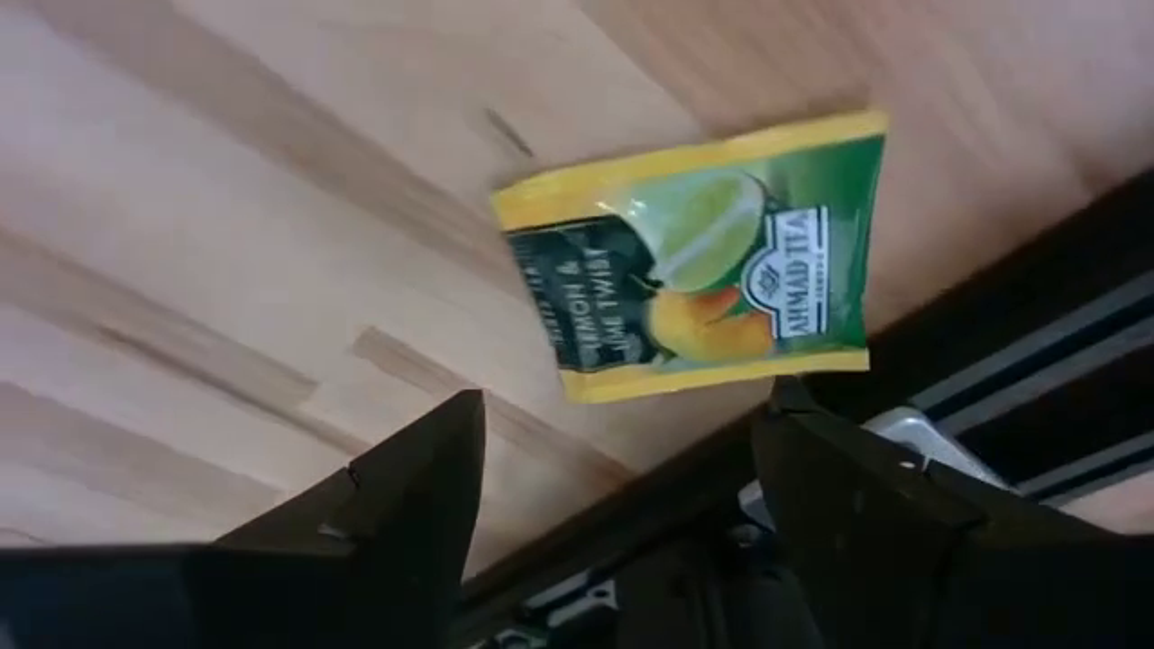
Q: In this picture, how far from the camera is the green-and-yellow flat square tea sachet? In inches, please. Just the number.
A: 5.0
Q: What's the green-and-yellow flat square tea sachet's width? In inches, please. Just the number.
A: 2.9
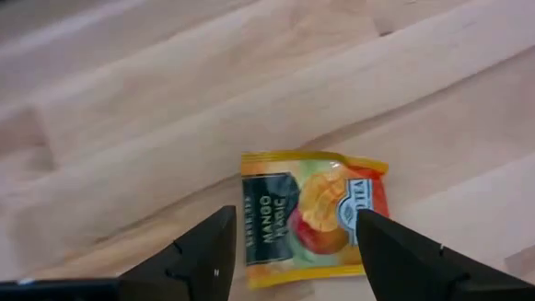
Q: In this picture, how far from the camera is the tea sachet? In inches, please. Just the number.
A: 5.8
Q: What's the tea sachet's width? In inches, please. Just the number.
A: 2.8
